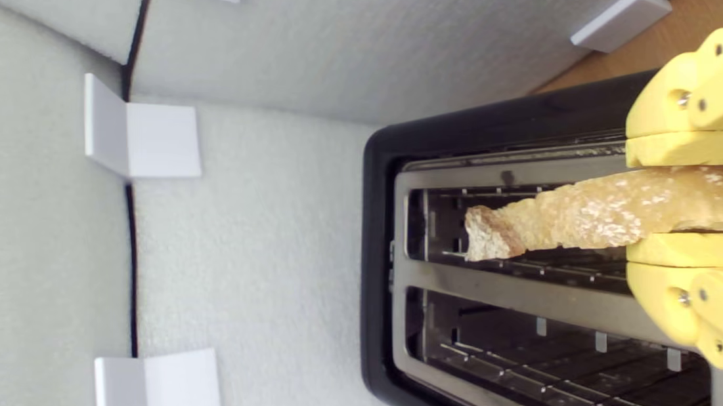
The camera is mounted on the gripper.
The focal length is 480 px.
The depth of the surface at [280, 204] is 50.5 centimeters.
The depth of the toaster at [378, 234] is 40.9 centimeters.
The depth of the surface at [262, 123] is 53.1 centimeters.
